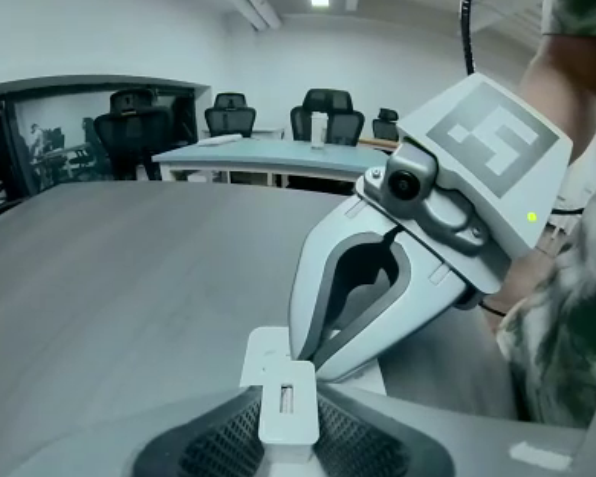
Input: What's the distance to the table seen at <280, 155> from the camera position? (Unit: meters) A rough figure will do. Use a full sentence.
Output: Relative to the camera, the table seen at <280, 155> sits at a depth of 0.96 m.
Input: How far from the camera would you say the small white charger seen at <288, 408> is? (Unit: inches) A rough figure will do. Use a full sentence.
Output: Looking through the camera, the small white charger seen at <288, 408> is about 3 in away.
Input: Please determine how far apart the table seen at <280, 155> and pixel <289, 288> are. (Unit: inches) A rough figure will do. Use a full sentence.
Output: In the real scene, the table seen at <280, 155> and pixel <289, 288> are separated by 33 in, point to point.
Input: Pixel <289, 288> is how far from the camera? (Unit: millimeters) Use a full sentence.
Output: From the viewpoint of this photo, pixel <289, 288> is 228 mm away.
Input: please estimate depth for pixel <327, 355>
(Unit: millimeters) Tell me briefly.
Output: From the lens, pixel <327, 355> is about 113 mm away.
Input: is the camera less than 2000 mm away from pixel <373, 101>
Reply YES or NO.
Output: NO
